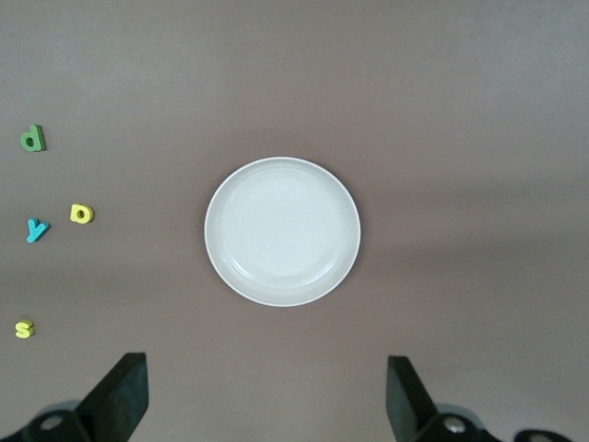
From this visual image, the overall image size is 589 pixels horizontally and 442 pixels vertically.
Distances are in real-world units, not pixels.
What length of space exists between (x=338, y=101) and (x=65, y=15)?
0.34 metres

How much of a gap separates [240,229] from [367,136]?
0.20 m

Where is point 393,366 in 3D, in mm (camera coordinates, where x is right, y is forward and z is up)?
(34, 140, -50)

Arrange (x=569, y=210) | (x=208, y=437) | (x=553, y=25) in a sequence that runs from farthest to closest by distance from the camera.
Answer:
(x=208, y=437) → (x=569, y=210) → (x=553, y=25)

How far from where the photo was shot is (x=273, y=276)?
554mm

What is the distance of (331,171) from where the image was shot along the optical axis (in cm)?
52.2

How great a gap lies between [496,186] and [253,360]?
41.3 centimetres

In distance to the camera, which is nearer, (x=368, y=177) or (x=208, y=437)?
(x=368, y=177)

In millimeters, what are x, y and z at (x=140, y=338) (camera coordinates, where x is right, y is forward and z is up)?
(-223, 592, -169)

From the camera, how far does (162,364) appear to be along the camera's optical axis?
1.976ft

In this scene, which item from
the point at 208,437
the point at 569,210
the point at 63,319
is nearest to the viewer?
the point at 569,210

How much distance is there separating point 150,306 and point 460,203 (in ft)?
1.47

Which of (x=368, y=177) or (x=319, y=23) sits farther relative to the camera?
(x=368, y=177)

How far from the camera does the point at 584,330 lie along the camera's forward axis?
573 millimetres

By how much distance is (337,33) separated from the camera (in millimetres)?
480

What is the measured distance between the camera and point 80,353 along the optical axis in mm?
601

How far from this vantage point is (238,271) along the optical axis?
0.55 m

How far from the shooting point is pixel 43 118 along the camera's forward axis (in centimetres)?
51.2

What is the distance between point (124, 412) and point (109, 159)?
17.98 inches

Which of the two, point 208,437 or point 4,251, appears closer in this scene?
point 4,251

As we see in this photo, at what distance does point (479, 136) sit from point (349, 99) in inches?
6.75

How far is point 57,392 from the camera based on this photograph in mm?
619

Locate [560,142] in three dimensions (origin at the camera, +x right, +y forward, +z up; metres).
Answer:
(0.336, 0.507, 0.099)
